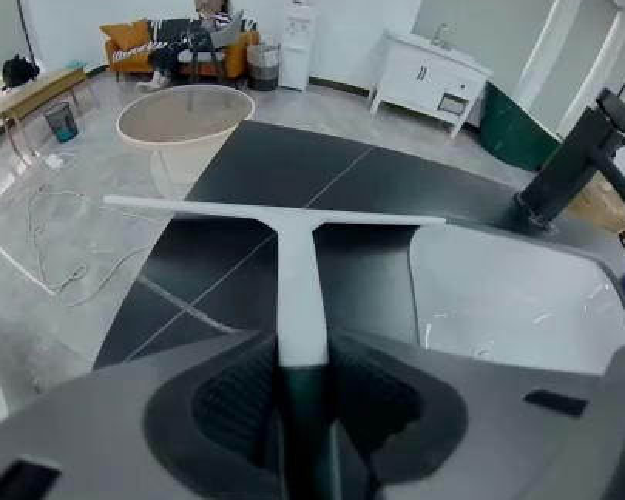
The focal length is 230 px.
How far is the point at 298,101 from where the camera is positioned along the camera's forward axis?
192.5cm

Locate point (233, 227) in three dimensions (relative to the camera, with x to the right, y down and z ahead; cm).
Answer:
(-5.5, -1.5, 15.8)

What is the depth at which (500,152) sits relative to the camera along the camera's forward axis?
1.984 metres

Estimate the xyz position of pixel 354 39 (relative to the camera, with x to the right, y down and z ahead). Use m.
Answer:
(0.465, -2.128, 1.800)

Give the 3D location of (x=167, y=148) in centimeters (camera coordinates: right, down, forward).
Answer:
(-49.3, -33.5, 65.7)

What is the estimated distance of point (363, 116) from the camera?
1948 mm

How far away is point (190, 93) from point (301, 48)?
1.439m

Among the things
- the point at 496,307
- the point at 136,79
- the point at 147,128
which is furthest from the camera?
the point at 136,79

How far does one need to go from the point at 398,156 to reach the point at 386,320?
0.660 feet

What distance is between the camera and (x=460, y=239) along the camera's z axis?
0.204 m

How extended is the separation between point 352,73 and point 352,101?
373 mm

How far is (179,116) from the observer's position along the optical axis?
1.022 metres

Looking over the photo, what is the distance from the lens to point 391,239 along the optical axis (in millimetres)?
182

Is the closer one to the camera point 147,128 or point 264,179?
point 264,179

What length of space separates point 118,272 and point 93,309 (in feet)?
0.589

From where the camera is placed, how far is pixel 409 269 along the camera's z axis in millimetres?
174

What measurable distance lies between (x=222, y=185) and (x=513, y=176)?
2.855 meters

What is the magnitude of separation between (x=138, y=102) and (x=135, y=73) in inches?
87.91

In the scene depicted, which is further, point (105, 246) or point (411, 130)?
point (411, 130)

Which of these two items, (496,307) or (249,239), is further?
(496,307)

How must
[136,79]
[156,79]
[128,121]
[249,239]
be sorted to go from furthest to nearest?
1. [136,79]
2. [156,79]
3. [128,121]
4. [249,239]

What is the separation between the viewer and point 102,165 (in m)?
1.066

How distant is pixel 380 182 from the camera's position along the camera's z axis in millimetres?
224
